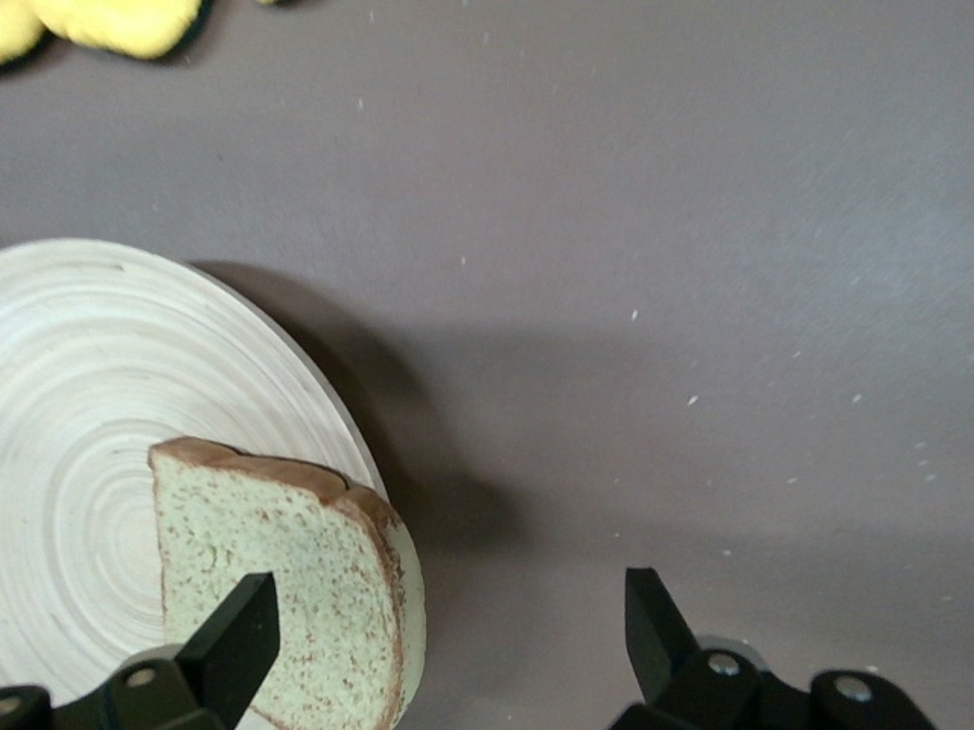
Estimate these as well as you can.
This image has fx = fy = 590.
If you stood behind the camera looking the way it points, which hand would be on the side of the bread at (235,513): left or right?
Answer: left
Would tapping the plate at (130,350) from the right move it closer to the middle of the image?
Answer: no
